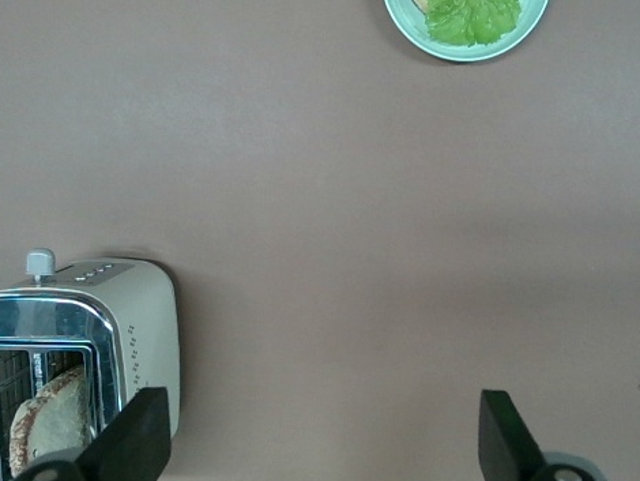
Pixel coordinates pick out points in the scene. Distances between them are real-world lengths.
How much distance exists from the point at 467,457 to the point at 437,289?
232mm

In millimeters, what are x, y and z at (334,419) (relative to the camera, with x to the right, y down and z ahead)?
(20, 233, 697)

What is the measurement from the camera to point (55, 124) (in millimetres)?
662

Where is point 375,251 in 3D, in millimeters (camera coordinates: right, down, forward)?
(70, 13, 660)

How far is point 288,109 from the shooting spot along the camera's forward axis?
641 millimetres

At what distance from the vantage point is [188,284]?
2.238ft

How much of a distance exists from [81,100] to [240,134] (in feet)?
0.650

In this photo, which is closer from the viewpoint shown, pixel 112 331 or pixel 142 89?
pixel 112 331

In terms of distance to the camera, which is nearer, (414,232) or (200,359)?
(414,232)

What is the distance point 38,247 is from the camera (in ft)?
2.254

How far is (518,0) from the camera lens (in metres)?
0.590

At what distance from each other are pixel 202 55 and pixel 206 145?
0.107 m

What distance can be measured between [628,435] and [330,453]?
1.299 feet

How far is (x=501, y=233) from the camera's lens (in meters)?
0.647

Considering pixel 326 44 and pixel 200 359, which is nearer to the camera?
pixel 326 44

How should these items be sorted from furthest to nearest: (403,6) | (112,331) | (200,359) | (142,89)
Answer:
(200,359)
(142,89)
(403,6)
(112,331)

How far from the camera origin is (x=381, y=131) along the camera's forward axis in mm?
638

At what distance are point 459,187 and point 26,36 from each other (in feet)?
1.823

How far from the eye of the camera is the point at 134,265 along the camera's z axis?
0.645 m

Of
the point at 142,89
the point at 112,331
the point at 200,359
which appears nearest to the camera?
the point at 112,331

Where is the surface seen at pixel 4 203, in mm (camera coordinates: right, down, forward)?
(-392, -46, 681)

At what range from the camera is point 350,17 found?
2.035 ft

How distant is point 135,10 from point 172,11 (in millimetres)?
44
